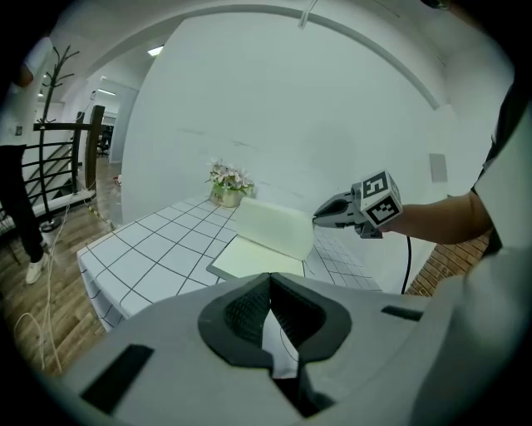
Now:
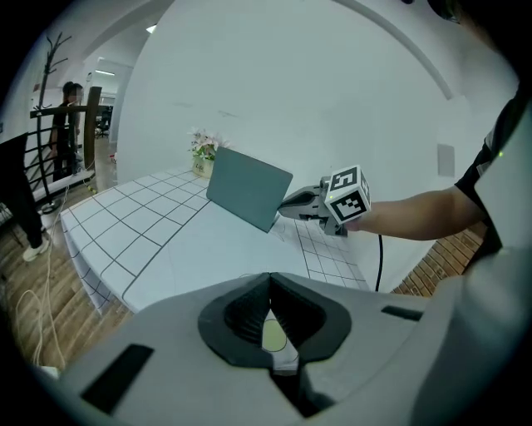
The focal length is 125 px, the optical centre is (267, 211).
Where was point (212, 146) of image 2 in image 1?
[232, 176]
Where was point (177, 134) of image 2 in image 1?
[189, 161]
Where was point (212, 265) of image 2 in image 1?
hidden
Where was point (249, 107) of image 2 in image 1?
[261, 137]
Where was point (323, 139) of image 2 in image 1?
[330, 164]
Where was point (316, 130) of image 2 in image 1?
[323, 156]
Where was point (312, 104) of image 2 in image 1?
[319, 132]
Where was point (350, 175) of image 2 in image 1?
moved
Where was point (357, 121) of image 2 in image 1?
[358, 145]
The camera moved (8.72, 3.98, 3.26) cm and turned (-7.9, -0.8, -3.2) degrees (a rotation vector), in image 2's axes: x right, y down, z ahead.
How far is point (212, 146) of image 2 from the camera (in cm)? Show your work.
In image 1: (232, 176)
Lens distortion: too large to triangulate
Depth by eye: about 41.1 cm
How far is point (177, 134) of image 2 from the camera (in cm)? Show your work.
In image 1: (189, 161)
Lens distortion: too large to triangulate
Depth by eye: about 56.1 cm
